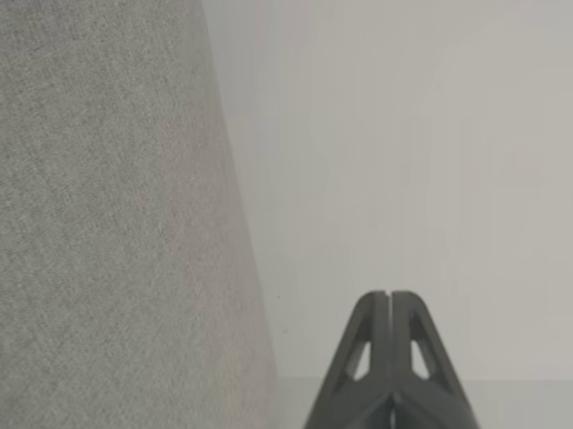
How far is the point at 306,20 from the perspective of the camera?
0.48 m

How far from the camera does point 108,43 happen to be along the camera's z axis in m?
0.26

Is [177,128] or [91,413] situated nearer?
[91,413]

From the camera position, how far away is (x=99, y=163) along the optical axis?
0.812 feet

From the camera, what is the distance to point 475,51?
455 mm

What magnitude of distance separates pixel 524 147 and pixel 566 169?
0.05 meters

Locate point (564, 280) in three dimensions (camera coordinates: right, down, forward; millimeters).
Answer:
(300, 71, 543)

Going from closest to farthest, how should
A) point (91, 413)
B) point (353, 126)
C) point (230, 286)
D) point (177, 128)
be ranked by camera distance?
point (91, 413), point (177, 128), point (230, 286), point (353, 126)

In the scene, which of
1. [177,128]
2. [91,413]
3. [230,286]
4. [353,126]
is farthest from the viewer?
[353,126]

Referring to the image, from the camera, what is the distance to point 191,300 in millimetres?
339

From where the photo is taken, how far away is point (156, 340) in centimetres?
29.2

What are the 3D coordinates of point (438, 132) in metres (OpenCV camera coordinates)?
(0.142, -0.077, 0.499)

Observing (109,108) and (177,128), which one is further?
(177,128)

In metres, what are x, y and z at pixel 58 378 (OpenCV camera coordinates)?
(-0.082, 0.061, 0.214)

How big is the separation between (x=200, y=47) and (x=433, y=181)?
251mm

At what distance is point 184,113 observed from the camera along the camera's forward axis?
1.146 ft

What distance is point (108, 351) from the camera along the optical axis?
0.25 m

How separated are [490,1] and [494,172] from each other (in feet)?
0.51

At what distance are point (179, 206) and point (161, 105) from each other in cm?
5.6

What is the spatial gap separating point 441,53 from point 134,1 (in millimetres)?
270

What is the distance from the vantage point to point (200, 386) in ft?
1.14

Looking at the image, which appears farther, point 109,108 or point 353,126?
point 353,126

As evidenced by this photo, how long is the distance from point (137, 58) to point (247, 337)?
24.0 cm
